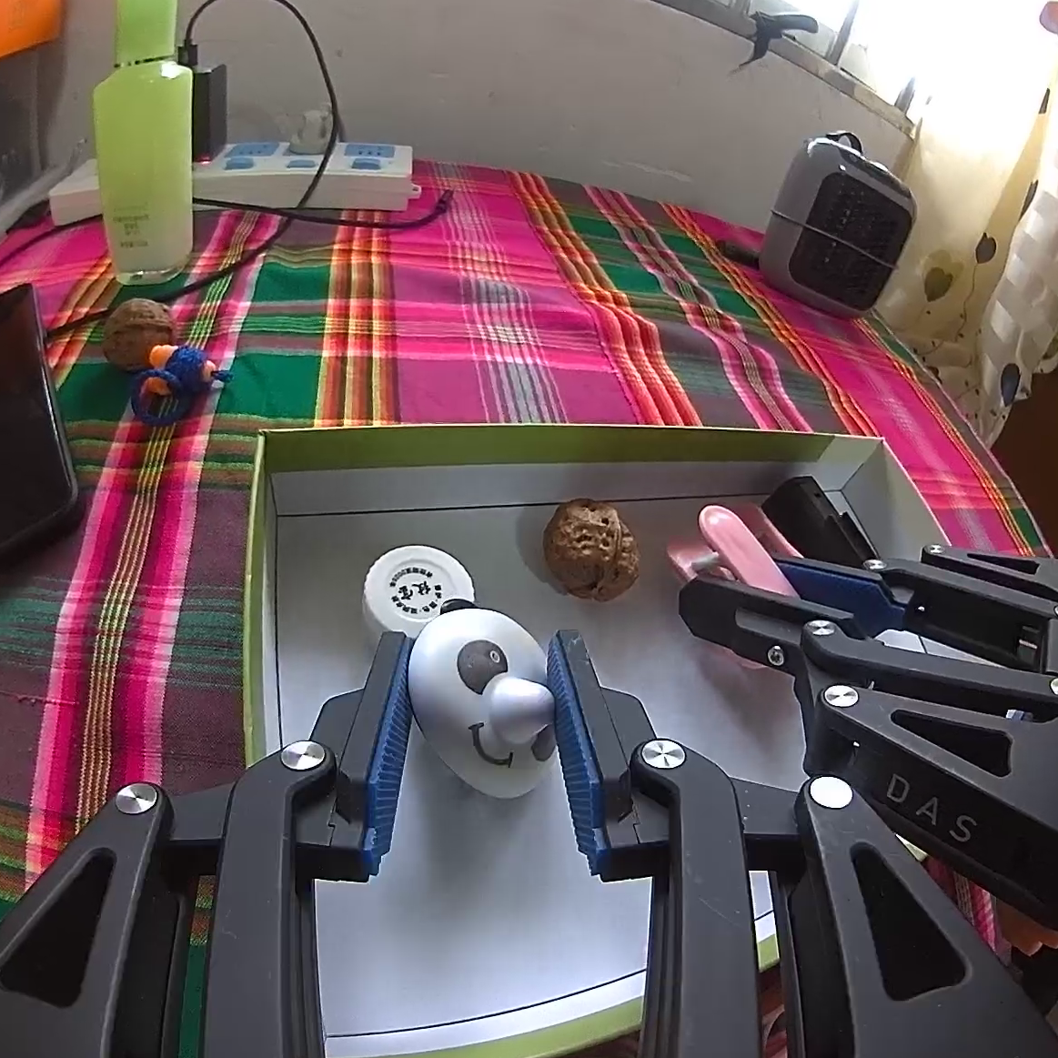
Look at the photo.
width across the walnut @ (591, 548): 2.6 cm
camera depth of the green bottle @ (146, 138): 17.5 cm
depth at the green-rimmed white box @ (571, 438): 15.8 cm
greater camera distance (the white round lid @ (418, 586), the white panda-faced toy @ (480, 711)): the white round lid
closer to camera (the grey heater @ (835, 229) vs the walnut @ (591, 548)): the walnut
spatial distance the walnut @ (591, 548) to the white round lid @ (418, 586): 4.7 cm
